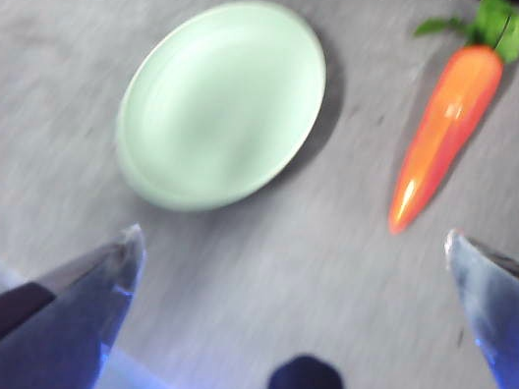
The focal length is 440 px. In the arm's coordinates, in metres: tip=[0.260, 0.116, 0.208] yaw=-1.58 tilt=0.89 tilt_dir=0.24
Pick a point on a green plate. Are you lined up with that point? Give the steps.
Green plate: pixel (219, 106)
Spot straight below the gripper: (377, 324)
Error right in the image ~ -0.133 m
Error up in the image ~ 0.195 m
Image right, in the arm's axes = (cos(yaw), sin(yaw)) = (cos(-1.58), sin(-1.58)) = (-0.009, -1.000)
Image up, in the arm's axes = (-sin(yaw), cos(yaw)) = (1.000, -0.009)
Move = error right * image right + error up * image up = -0.133 * (-0.009, -1.000) + 0.195 * (1.000, -0.009) = (0.196, 0.131) m
Goal = tip + move = (0.260, 0.116) + (0.196, 0.131) = (0.456, 0.247) m
Distance to move = sqrt(0.196**2 + 0.131**2) = 0.236 m
Lined up (within 0.02 m)? 0.236 >= 0.02, so no
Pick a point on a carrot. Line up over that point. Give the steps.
Carrot: pixel (469, 82)
Spot straight below the gripper: (377, 324)
Error right in the image ~ 0.081 m
Error up in the image ~ 0.152 m
Image right, in the arm's axes = (cos(yaw), sin(yaw)) = (cos(-1.58), sin(-1.58)) = (-0.009, -1.000)
Image up, in the arm's axes = (-sin(yaw), cos(yaw)) = (1.000, -0.009)
Move = error right * image right + error up * image up = 0.081 * (-0.009, -1.000) + 0.152 * (1.000, -0.009) = (0.151, -0.082) m
Goal = tip + move = (0.260, 0.116) + (0.151, -0.082) = (0.411, 0.034) m
Distance to move = sqrt(0.151**2 + (-0.082)**2) = 0.172 m
Lined up already (within 0.02 m)? 0.172 >= 0.02, so no
